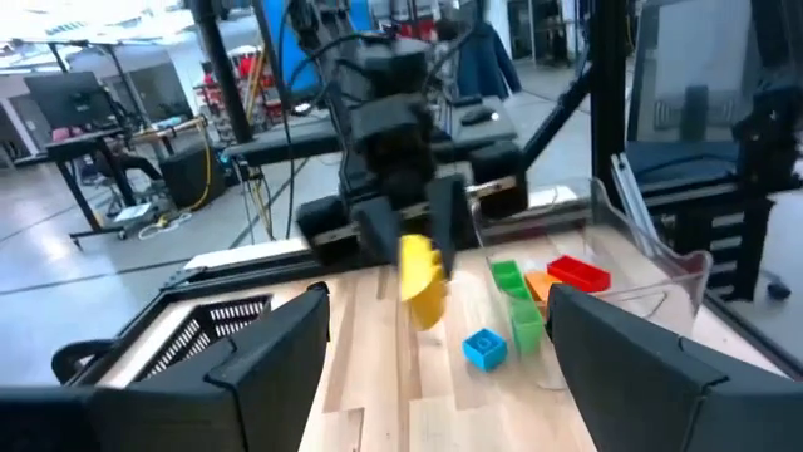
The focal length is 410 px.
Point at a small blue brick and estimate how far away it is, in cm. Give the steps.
Pixel: (483, 345)
Endpoints: (472, 335), (500, 363)
Apparent span = sqrt((500 - 472)^2 + (363 - 335)^2) = 40 px
True span ≈ 3.9 cm
Depth = focal length * true span / apparent span = 410 * 3.9 / 40 = 40.0 cm
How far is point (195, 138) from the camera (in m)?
5.011
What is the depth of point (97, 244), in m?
4.038
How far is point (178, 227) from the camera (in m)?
4.018
